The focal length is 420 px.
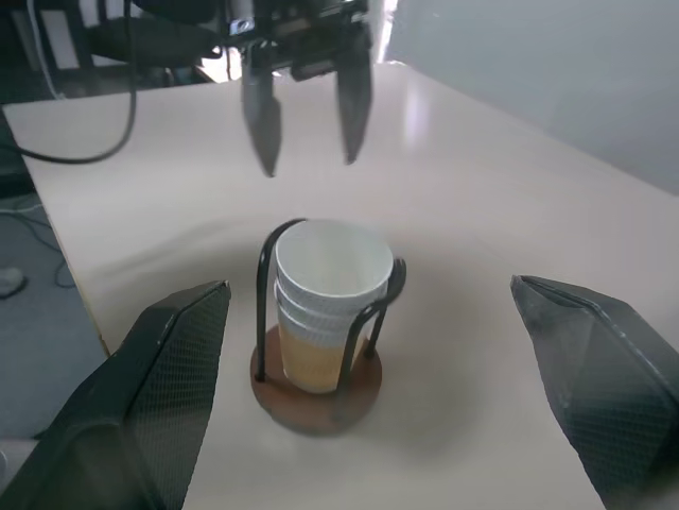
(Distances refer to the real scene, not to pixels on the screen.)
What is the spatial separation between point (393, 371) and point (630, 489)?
0.279 metres

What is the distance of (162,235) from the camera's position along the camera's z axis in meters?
0.436

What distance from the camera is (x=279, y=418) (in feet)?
0.966

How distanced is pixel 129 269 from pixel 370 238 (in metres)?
0.257

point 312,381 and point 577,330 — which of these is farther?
point 312,381

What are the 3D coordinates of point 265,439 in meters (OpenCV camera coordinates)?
(-0.047, 0.127, 0.288)

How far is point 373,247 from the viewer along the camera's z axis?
10.18 inches

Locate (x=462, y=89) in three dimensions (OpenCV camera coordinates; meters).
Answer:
(0.271, -0.349, 0.880)

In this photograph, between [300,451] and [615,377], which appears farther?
[300,451]

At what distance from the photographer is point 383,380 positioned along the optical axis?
1.087 ft

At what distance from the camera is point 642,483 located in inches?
2.49

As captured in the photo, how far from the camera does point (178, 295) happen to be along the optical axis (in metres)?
0.086

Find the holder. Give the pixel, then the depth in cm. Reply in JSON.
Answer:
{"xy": [319, 402], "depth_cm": 30.3}

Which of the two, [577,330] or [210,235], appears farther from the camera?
[210,235]

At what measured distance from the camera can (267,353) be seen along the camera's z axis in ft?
1.064

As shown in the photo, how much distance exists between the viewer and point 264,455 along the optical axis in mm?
280

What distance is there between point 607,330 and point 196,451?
0.076 m

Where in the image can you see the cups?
(324, 292)

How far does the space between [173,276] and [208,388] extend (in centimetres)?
33.4
